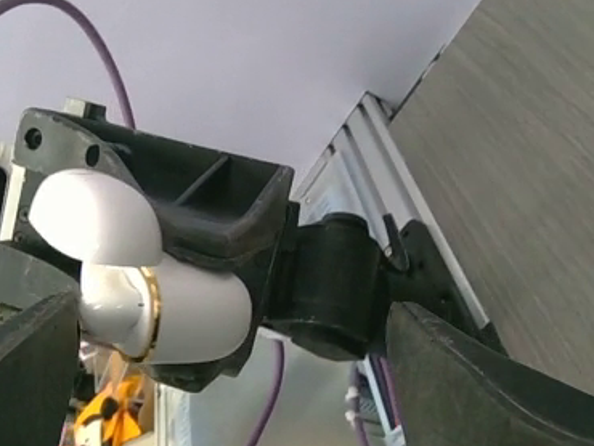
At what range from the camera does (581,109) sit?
0.434m

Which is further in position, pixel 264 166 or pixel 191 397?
pixel 191 397

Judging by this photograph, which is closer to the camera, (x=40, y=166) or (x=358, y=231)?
(x=40, y=166)

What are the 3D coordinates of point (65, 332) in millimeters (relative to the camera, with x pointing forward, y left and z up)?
(133, 51, -24)

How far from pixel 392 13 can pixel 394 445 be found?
416 mm

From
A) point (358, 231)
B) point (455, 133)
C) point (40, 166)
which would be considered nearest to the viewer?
point (40, 166)

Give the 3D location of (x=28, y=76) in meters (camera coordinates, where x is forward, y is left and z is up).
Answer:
(0.625, 0.276, 0.151)

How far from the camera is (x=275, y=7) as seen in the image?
0.626 m

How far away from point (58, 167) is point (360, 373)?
0.397 meters

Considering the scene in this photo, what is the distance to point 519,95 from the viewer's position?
0.491m

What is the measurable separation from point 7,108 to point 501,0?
0.492 metres

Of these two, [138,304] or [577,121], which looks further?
[577,121]

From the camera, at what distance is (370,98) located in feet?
2.292

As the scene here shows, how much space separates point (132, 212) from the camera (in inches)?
5.40

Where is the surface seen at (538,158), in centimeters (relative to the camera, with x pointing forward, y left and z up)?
(45.3, -16.7, 4.5)

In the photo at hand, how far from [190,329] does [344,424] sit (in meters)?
0.433

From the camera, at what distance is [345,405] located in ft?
1.784

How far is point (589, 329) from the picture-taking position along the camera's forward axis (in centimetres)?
37.4

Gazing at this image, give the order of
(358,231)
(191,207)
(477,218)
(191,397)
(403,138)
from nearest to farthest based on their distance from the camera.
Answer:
(191,207) < (358,231) < (477,218) < (403,138) < (191,397)

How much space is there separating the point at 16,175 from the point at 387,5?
0.490 metres

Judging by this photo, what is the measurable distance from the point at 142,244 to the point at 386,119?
55.4 centimetres

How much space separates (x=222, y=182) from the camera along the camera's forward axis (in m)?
0.212

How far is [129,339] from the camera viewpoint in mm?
139
